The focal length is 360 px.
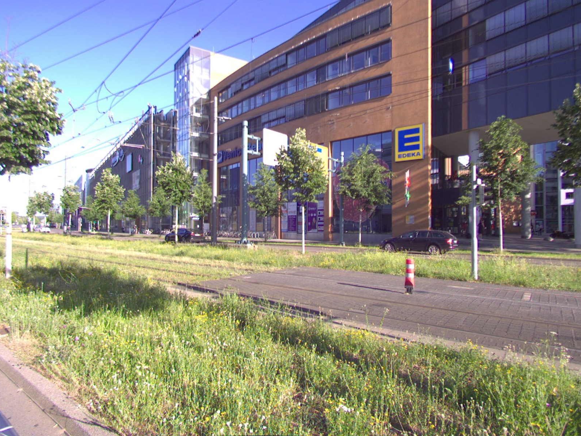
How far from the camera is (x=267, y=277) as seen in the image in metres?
11.4

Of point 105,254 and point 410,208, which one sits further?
point 410,208

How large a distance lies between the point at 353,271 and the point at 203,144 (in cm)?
5201

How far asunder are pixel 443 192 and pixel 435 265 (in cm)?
2537

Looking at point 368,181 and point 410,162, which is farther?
point 410,162

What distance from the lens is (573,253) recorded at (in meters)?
22.8

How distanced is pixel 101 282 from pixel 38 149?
11.4ft

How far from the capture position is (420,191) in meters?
32.9

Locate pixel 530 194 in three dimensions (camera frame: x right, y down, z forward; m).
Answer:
(24.19, -2.35, 38.62)

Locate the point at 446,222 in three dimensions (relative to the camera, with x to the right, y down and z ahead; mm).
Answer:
(15190, 480, 36775)

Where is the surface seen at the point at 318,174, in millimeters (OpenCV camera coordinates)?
(1319, -2002, 17500)

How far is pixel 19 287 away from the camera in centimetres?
698

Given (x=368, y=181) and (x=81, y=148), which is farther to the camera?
(x=368, y=181)

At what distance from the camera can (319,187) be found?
18159 millimetres

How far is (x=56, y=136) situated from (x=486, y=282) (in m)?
12.6

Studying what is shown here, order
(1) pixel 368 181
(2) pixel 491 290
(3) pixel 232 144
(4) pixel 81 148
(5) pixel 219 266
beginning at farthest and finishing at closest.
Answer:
(3) pixel 232 144
(1) pixel 368 181
(4) pixel 81 148
(5) pixel 219 266
(2) pixel 491 290

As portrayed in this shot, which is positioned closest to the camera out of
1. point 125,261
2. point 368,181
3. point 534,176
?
point 125,261

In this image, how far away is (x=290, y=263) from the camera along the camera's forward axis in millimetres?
15733

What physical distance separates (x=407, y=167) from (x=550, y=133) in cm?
1338

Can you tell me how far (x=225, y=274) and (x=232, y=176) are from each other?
41556mm

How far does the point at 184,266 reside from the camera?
1503cm

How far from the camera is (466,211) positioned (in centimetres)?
3633

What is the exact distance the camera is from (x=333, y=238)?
39101 millimetres
